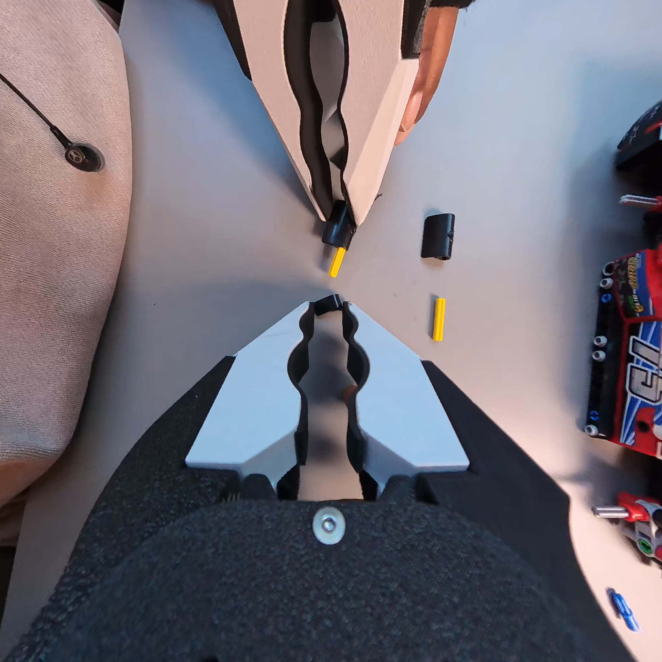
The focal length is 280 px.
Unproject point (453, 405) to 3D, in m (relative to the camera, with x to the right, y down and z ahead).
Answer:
(0.034, 0.021, 0.078)

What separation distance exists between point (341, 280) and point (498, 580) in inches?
5.25

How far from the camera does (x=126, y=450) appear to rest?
0.493 feet

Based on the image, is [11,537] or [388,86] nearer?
[388,86]

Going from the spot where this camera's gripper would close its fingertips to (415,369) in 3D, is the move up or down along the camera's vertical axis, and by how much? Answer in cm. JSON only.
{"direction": "down", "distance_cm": 2.7}

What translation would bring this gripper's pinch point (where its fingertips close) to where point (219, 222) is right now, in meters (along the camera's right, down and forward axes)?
(-0.064, -0.047, 0.005)

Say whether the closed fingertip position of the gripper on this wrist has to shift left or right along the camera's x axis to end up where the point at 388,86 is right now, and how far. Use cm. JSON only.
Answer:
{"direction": "right", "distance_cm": 1.9}

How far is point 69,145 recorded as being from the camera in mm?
128

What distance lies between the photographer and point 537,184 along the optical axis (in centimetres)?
16.0

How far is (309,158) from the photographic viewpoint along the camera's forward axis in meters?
0.13

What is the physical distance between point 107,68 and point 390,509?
0.774ft

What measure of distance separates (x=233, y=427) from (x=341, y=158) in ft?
0.51

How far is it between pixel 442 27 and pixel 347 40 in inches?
1.69

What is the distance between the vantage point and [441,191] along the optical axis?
16.0cm

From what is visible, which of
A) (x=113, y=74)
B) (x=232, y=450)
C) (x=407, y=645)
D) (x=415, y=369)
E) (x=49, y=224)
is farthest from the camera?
(x=113, y=74)

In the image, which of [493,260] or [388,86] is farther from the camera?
[493,260]

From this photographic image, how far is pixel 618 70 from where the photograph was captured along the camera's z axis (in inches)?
6.44

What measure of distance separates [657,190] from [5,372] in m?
0.34

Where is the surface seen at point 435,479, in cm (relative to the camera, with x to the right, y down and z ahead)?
(2.3, 3.2, 6.1)

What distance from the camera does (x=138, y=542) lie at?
5.0cm

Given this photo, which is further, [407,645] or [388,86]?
[388,86]

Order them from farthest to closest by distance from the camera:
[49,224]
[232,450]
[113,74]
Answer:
[113,74]
[49,224]
[232,450]

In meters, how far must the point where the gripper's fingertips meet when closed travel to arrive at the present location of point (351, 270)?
0.02

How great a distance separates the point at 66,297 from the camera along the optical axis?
5.11 inches

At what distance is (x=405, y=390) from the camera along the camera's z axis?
8.3 cm

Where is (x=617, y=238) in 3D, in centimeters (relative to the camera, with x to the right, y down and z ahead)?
(16.3, -5.3, 15.8)

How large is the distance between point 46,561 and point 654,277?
0.34 metres
